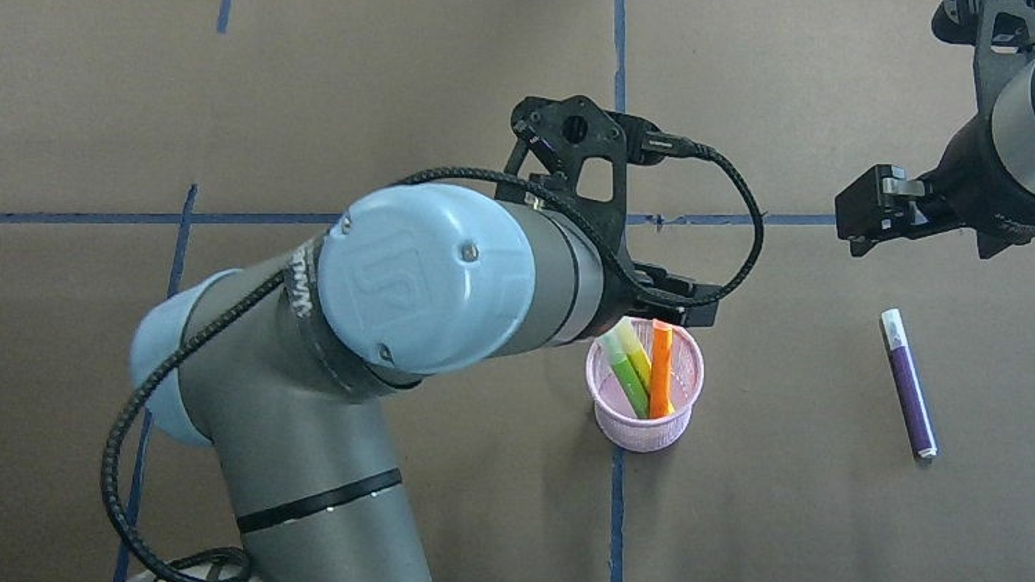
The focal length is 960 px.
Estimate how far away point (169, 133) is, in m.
0.927
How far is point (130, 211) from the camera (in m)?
0.894
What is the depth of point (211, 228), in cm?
89.1
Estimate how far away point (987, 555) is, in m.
0.791
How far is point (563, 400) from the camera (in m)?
0.830
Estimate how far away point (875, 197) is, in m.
0.558
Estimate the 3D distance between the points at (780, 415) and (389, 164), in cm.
43.6
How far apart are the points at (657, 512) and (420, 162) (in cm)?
40.2
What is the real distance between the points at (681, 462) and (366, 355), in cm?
46.8
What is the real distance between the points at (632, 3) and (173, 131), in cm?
46.7
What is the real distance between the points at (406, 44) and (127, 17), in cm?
28.5
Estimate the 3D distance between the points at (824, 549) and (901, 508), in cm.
7.5
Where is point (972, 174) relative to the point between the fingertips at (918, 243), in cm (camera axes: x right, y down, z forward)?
-1.6, -2.2, -15.3
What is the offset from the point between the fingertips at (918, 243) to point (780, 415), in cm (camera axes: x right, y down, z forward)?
-7.1, 13.2, 16.8
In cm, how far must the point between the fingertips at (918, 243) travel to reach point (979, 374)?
23.7
